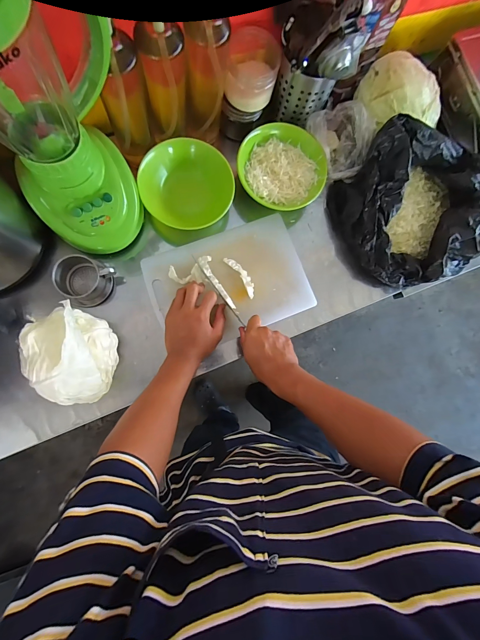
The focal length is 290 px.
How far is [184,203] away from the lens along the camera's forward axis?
57.2 cm

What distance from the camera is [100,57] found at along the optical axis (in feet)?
1.107

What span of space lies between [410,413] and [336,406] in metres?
1.258

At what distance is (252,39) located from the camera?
1.614 feet

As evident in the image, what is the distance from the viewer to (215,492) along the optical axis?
0.326 meters

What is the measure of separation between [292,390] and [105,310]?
1.252ft

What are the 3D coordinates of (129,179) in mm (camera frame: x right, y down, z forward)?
(-190, -243, 507)

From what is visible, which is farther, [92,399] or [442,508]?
[92,399]

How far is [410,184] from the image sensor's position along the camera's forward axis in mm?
599

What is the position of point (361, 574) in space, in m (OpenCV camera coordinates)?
(0.082, 0.173, 0.200)

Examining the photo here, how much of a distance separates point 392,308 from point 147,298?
4.174 feet

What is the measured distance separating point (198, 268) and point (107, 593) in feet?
1.525

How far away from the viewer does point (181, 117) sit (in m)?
0.515

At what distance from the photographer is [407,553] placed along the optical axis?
207mm

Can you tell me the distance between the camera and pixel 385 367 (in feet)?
4.667

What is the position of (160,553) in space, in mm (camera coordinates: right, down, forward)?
(-65, 190, 239)

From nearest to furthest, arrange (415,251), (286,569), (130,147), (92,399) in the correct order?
(286,569), (92,399), (130,147), (415,251)

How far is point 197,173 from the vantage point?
55.0cm

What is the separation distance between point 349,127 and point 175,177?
35.2 cm

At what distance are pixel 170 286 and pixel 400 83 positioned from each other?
1.865ft

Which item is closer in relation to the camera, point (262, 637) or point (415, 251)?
point (262, 637)

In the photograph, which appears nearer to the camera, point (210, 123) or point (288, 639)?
point (288, 639)

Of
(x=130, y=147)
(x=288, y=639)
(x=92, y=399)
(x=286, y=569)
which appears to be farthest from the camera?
(x=130, y=147)
